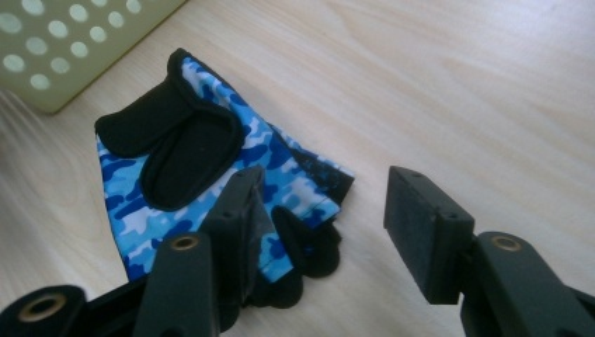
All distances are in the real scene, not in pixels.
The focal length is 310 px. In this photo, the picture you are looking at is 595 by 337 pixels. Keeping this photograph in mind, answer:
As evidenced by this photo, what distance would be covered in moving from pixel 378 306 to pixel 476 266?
6.8 centimetres

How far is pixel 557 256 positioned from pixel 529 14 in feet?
0.438

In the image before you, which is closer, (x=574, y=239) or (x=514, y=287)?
(x=514, y=287)

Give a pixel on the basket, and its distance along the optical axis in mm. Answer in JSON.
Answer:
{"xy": [63, 56], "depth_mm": 184}

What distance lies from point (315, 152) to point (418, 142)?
52mm

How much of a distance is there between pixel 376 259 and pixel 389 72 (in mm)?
102

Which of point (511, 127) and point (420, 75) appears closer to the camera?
point (511, 127)

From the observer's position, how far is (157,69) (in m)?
0.205

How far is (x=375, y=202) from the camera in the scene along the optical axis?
0.142m

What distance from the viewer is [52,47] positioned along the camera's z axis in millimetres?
178

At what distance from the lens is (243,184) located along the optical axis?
88 mm

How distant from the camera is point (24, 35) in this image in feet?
0.542

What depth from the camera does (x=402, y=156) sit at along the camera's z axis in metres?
0.149

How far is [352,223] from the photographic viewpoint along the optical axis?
13.9 cm

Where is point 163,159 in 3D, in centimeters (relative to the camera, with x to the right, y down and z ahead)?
(-6.2, -0.4, 14.1)

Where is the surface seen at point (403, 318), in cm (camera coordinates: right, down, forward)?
(4.2, 6.0, 12.1)

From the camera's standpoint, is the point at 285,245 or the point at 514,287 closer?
the point at 514,287

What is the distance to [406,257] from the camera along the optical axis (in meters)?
0.087
